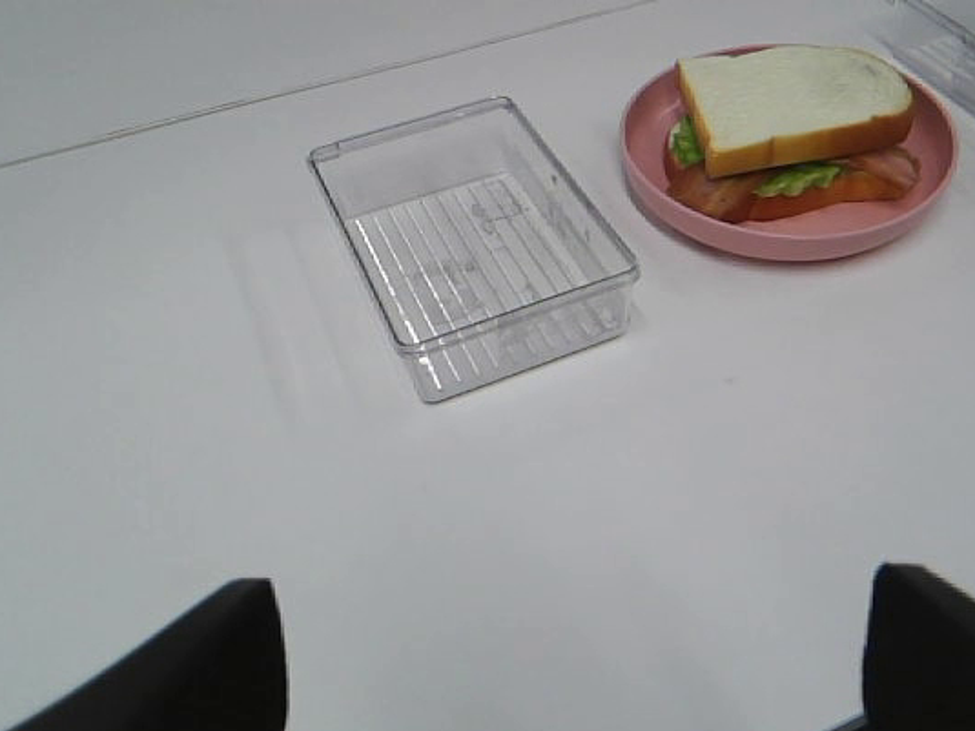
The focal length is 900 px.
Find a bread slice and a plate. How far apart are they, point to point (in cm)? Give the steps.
Bread slice: pixel (784, 104), depth ≈ 53.9 cm
Plate: pixel (846, 228), depth ≈ 54.1 cm
Offset in the image plane ≈ 8.3 cm
Depth offset = 54.1 - 53.9 = 0.2 cm
Total distance = √(offset in the image plane² + depth offset²) = √(8.3² + 0.2²) = 8.3 cm
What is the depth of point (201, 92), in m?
0.682
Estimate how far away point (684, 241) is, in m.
0.548
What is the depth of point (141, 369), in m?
0.493
